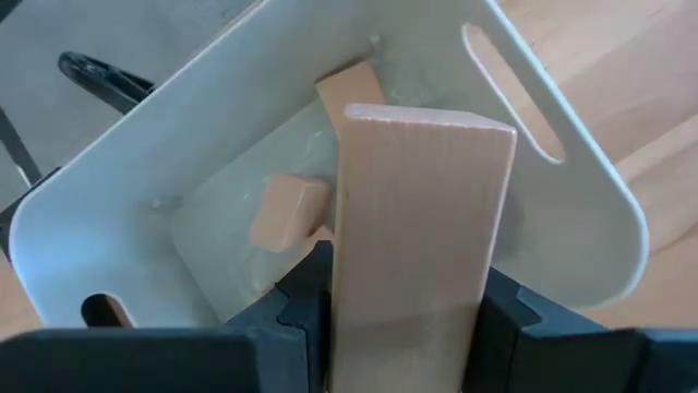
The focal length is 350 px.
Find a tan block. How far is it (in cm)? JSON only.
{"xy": [414, 230], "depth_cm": 7.0}
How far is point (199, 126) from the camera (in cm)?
15.6
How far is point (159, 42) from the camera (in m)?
1.079
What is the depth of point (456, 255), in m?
0.072
